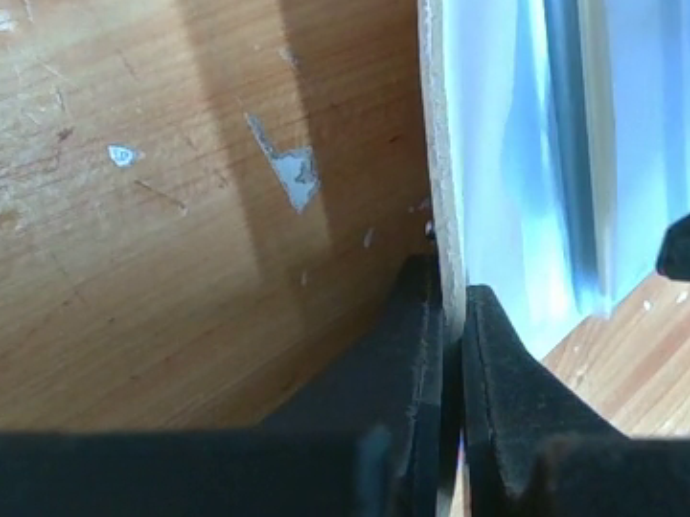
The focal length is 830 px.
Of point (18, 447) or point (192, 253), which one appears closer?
point (18, 447)

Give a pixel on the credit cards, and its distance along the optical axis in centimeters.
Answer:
[595, 108], 17.1 centimeters

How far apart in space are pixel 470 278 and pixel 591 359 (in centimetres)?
7.5

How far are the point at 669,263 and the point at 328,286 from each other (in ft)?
0.236

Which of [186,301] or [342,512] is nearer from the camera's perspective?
[342,512]

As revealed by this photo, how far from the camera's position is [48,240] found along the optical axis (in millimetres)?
103

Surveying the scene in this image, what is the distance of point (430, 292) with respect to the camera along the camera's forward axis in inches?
5.24

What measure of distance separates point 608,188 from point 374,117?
0.229 feet

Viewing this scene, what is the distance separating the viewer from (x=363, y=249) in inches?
5.57

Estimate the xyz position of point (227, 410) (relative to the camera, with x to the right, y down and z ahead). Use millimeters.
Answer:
(-17, 22, 127)

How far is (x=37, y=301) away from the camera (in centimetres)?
10.4

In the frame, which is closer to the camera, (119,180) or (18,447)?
(18,447)

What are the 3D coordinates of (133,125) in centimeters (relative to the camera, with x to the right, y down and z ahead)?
(-2.6, -1.7, 10.8)

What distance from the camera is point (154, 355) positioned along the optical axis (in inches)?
4.58

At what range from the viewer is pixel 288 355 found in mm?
134

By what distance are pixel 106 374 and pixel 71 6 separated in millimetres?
46

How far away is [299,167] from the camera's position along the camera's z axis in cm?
12.9

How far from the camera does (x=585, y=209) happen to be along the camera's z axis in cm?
17.8
